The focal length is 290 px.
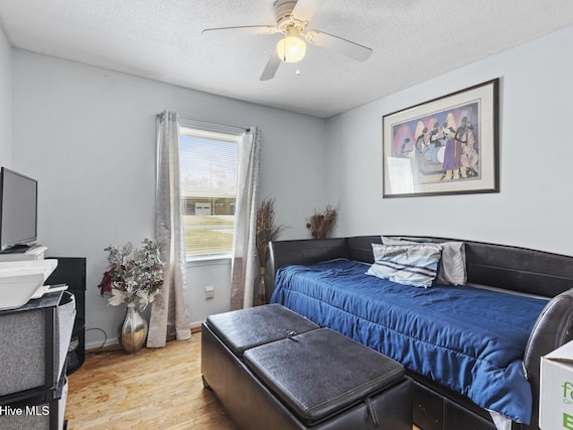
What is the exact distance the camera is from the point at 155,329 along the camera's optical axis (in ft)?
8.64

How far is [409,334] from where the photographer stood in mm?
1703

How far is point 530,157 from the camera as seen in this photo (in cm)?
215

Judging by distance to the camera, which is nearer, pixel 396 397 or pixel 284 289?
pixel 396 397

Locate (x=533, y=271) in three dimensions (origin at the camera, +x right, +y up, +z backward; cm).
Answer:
(177, -41, -209)

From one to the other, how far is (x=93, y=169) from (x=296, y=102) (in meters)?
2.24

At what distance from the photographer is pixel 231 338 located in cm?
170

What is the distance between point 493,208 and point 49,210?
365 cm

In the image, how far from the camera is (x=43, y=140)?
7.62 ft

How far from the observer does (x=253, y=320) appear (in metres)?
1.94

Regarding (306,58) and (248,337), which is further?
(306,58)

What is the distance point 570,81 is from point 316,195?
8.47 feet

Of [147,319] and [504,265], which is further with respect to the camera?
[147,319]

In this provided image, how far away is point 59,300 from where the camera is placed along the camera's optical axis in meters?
1.08

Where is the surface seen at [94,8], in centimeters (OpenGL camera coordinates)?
(-121, 130, -177)

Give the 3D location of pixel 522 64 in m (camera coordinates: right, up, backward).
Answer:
(1.76, 1.12, -2.18)

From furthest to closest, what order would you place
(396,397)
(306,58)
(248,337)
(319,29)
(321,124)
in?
(321,124) → (306,58) → (319,29) → (248,337) → (396,397)

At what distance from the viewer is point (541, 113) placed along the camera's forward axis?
2.09 metres

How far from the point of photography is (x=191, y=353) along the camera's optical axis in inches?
99.6

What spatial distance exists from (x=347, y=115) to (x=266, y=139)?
3.64 feet

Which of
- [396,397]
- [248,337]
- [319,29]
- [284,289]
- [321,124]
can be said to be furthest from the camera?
[321,124]

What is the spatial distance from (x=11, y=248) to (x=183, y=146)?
1.69 m

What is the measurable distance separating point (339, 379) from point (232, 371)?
634 mm
